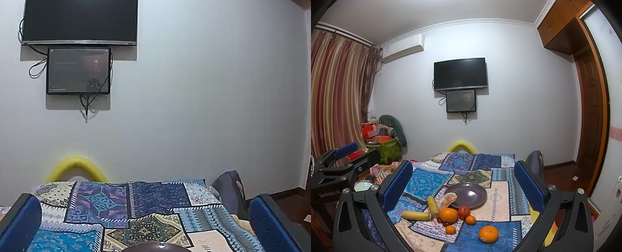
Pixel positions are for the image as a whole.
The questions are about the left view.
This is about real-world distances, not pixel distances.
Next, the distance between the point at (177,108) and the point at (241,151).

roughly 0.67 m

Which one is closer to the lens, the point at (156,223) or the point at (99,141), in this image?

the point at (156,223)

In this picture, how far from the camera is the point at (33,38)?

roughly 1.34 m

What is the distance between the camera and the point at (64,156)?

roughly 1.55 m

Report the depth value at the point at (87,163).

roughly 1.57 m

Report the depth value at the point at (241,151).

roughly 1.94 m

